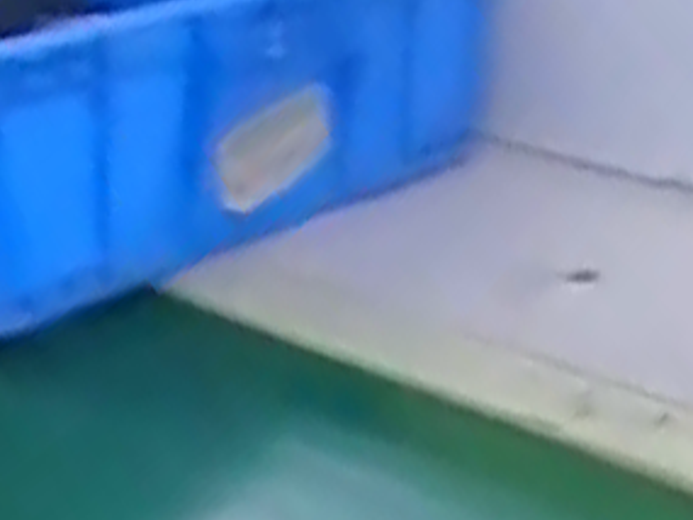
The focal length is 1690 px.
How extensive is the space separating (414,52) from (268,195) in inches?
4.59

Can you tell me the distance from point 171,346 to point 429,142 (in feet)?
0.627

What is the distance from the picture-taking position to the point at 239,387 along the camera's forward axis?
3.132 feet

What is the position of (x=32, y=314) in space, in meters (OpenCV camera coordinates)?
(-0.148, 0.026, 0.802)

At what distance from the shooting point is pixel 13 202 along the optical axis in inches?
31.37

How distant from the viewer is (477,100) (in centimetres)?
99.0

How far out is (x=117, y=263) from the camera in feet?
2.777

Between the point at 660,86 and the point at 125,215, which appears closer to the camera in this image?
the point at 125,215

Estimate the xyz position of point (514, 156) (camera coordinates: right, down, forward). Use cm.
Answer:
(9.9, -6.1, 99.6)

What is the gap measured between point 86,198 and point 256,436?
0.721ft

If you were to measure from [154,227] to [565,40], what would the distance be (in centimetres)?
27.8

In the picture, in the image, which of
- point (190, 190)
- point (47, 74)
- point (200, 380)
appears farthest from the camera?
point (200, 380)

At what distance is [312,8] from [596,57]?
17.0cm

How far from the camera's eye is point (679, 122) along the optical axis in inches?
38.41

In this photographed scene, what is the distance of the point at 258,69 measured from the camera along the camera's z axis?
0.895 meters

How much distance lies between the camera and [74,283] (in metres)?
0.823

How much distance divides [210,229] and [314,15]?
142 mm

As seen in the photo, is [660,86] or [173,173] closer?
[173,173]

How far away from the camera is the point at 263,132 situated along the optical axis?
90.5cm

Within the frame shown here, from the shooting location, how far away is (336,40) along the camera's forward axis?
96.4cm

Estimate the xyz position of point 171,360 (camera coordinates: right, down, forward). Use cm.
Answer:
(-9.7, 5.5, 93.9)

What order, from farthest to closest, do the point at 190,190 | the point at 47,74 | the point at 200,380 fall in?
the point at 200,380
the point at 190,190
the point at 47,74
